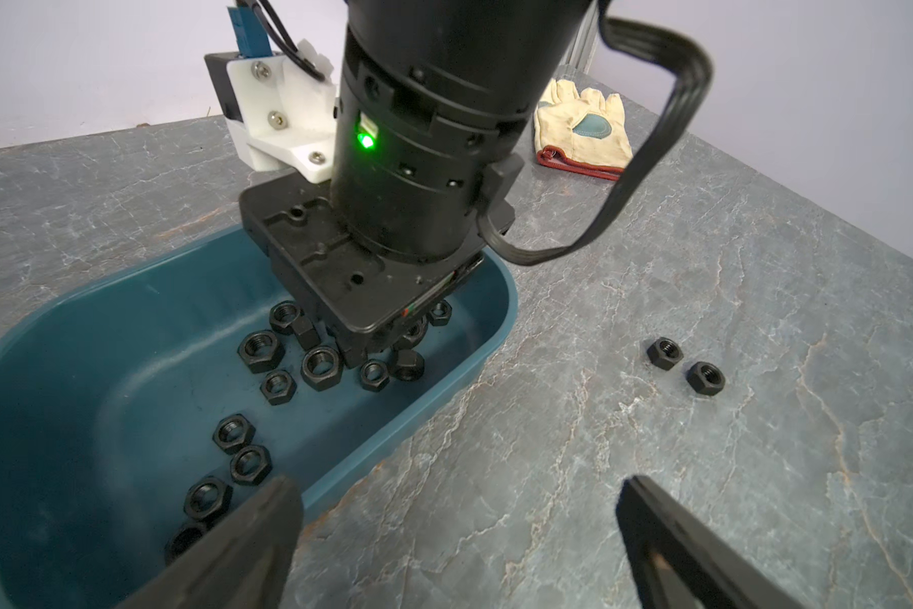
Should you shift left or right to be lined up with the shallow teal-blue plastic storage box near (506, 316)? Right
How much more must the gripper move forward for its fingers to be level with the shallow teal-blue plastic storage box near (506, 316)? 10.8 cm
